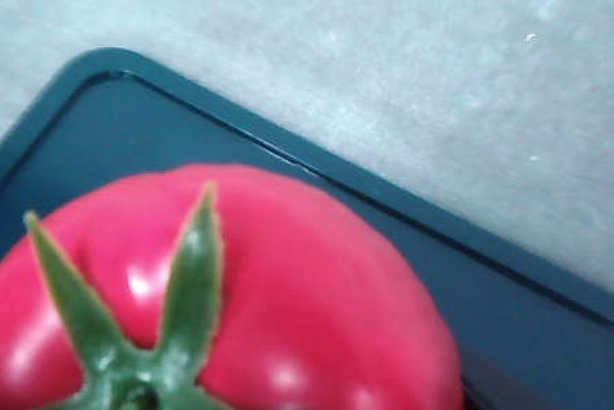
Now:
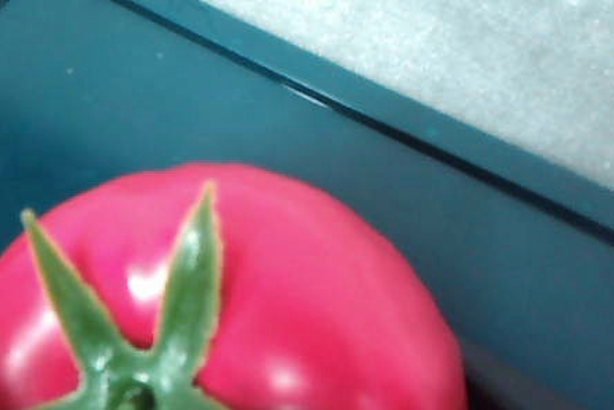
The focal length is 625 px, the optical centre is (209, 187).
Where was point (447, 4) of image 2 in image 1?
[389, 104]
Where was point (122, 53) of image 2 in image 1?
[167, 131]
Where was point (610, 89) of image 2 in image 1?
[494, 165]
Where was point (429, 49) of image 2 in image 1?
[376, 134]
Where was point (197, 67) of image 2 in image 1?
[219, 142]
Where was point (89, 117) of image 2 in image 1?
hidden
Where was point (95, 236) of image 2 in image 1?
moved
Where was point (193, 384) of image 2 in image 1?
moved
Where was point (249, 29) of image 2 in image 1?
[254, 118]
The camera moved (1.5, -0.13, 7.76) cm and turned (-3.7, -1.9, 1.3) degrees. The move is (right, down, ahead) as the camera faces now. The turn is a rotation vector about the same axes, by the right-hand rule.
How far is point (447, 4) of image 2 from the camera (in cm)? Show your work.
Same point in image 1: (389, 104)
Lens distortion: small
Without the rotation = (389, 104) rotated by (3.7, 1.9, -1.3) degrees = (411, 57)
Shift in y = 57 - 4 = 53 px
Pixels from centre = 57 - 187 = -130 px
Depth = (focal length * move down - pixels from centre * move ahead) / shift = (625 * (-0.13) - (-130) * 7.76) / 53 = (-81.25 - (-1008.8)) / 53 = 927.55 / 53 = 17.5 cm
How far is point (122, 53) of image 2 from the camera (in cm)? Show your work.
Same point in image 1: (167, 131)
Lens distortion: small
Without the rotation = (167, 131) rotated by (3.7, 1.9, -1.3) degrees = (186, 91)
Shift in x = 186 - 122 = 64 px
Pixels from centre = 186 - 209 = -23 px
Depth = (focal length * move right - pixels from centre * move ahead) / shift = (625 * 1.5 - (-23) * 7.76) / 64 = (937.5 - (-178.48)) / 64 = 1115.98 / 64 = 17.4 cm
